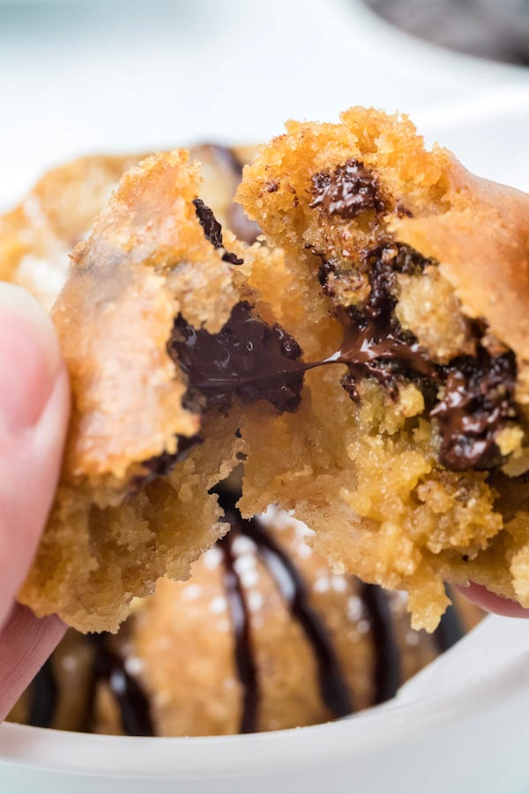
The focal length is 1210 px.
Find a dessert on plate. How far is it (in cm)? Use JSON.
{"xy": [239, 646], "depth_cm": 15.9}
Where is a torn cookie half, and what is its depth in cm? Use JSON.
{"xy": [142, 387], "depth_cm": 10.1}
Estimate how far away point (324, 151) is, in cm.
11.5
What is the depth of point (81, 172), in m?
0.195
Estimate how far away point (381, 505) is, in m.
0.110
